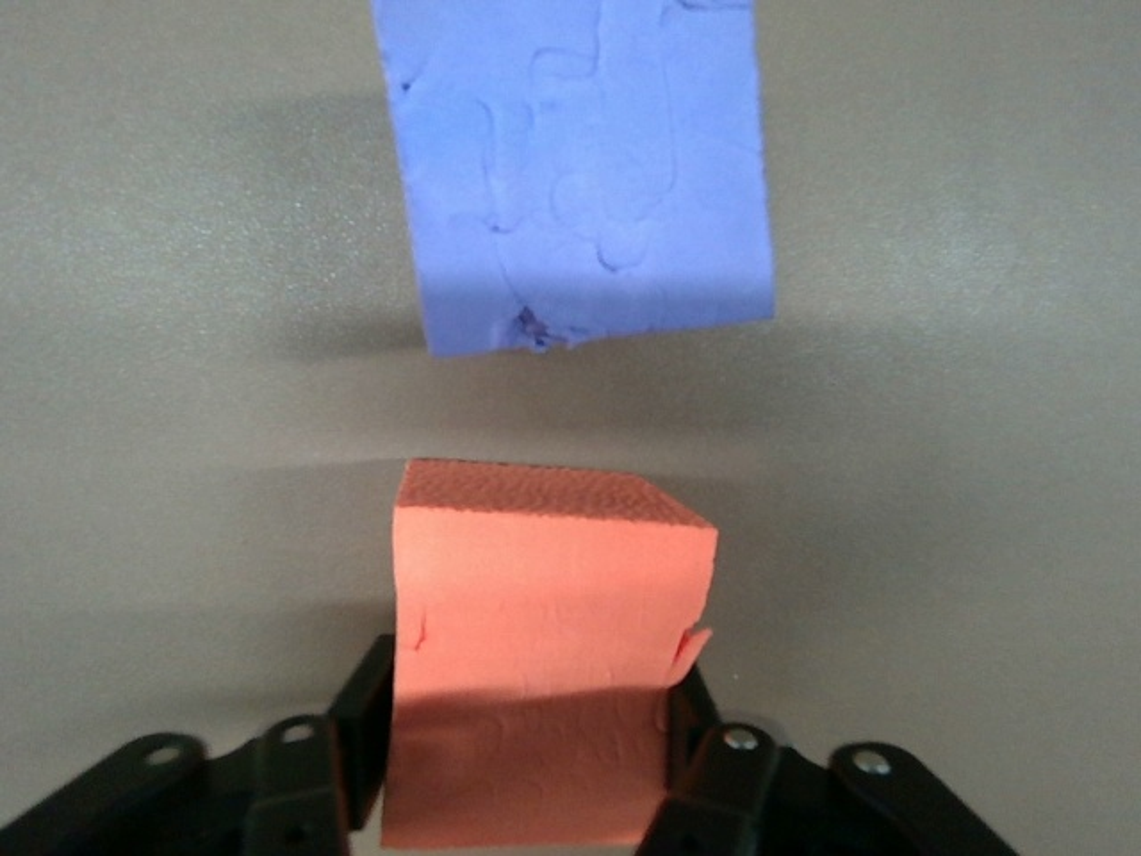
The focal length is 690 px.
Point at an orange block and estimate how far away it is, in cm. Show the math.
Location: (553, 584)
Endpoints: (398, 653), (690, 664)
Apparent size = √((690 - 398)² + (664 - 653)²) = 292 px
True size ≈ 5.6 cm
Depth = focal length · true size / apparent size = 690 · 5.6 / 292 = 13.2 cm
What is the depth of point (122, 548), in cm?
17.1
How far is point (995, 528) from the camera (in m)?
0.205
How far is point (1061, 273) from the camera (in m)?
0.194
